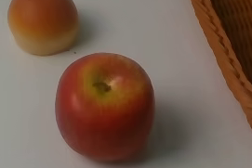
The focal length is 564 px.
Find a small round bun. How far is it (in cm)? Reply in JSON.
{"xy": [43, 19], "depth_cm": 52.4}
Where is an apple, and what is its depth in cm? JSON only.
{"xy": [104, 106], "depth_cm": 42.3}
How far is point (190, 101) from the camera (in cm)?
51.6
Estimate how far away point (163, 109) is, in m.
0.510
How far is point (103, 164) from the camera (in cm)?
47.2
